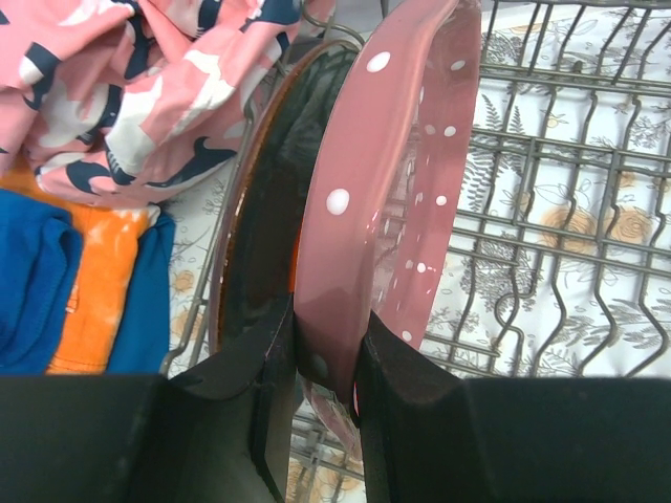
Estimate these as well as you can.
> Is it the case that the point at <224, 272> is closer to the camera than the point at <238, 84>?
yes
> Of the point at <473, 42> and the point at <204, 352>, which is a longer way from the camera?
point at <204, 352>
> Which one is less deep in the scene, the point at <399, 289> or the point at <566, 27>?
point at <399, 289>
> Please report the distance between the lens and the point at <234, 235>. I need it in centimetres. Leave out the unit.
13.4
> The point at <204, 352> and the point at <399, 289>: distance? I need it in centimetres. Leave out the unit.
19.4
